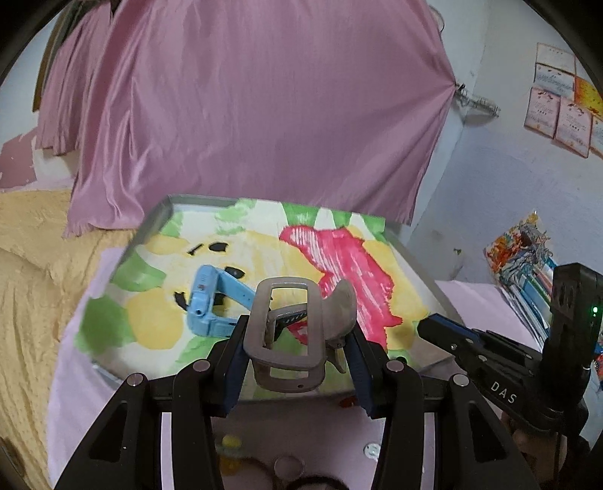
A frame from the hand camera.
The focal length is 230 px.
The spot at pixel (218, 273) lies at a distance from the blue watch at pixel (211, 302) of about 3.1 cm.
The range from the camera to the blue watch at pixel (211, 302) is 15.5 cm.
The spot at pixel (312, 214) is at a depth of 33.6 cm.
